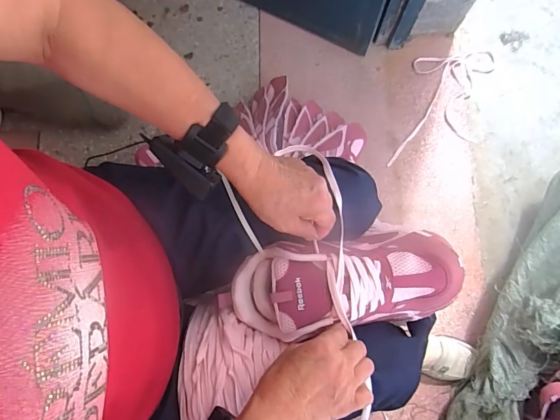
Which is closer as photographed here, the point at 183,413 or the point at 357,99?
the point at 183,413

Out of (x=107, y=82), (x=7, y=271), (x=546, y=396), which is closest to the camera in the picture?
(x=7, y=271)

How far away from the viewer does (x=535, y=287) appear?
2.654 ft

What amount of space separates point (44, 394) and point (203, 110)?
0.737 ft

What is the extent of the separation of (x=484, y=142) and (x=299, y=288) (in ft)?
2.720

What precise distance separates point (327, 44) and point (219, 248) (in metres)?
0.748

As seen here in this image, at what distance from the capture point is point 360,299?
42.8cm

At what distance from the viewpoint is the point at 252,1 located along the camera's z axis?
100.6 cm

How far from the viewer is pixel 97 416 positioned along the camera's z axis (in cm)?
23.7

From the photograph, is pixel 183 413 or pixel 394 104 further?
pixel 394 104

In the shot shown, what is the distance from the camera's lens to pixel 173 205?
43.9cm

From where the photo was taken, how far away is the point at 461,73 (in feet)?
3.384

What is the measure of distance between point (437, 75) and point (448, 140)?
17.6 cm

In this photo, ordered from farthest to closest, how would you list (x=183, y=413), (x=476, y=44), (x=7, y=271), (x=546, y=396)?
(x=476, y=44) → (x=546, y=396) → (x=183, y=413) → (x=7, y=271)

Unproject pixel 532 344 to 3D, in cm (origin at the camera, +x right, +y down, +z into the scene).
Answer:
(47.5, 25.4, 74.7)

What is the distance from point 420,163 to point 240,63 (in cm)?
51.0

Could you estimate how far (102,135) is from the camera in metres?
0.968

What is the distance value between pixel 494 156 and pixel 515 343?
0.483m

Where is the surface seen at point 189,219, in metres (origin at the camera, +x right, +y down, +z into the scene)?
(-0.099, 0.010, 0.435)

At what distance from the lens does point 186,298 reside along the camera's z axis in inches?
19.17

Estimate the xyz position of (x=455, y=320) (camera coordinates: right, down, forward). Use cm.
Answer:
(39.9, 25.1, 90.4)

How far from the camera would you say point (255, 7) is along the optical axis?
100.9 cm

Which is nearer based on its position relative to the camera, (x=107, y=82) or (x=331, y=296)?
(x=107, y=82)
